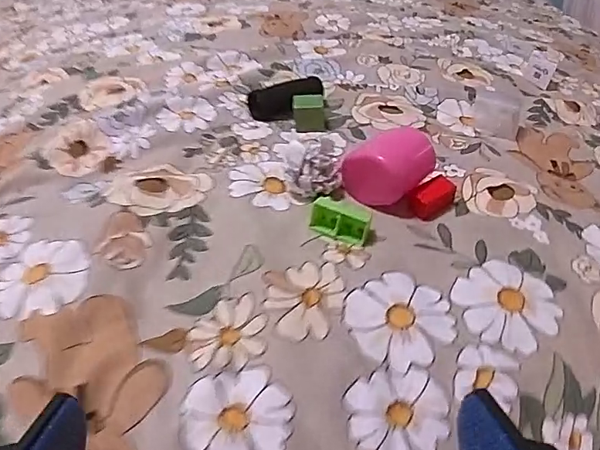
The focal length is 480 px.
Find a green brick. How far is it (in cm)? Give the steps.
Pixel: (340, 223)
Opposite edges: (311, 213), (369, 228)
Apparent size = sqrt((369 - 311)^2 + (228 - 213)^2) = 60 px
Real size ≈ 4.4 cm
Distance from the camera = focal length * real size / apparent size = 480 * 4.4 / 60 = 35.2 cm
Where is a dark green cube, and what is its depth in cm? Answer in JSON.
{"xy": [309, 111], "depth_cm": 45.2}
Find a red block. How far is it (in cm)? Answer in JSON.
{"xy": [432, 196], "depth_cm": 36.4}
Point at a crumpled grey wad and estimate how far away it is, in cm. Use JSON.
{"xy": [315, 169], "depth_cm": 37.0}
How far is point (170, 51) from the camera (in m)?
0.62
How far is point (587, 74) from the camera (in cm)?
64.9
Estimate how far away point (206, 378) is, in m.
0.27
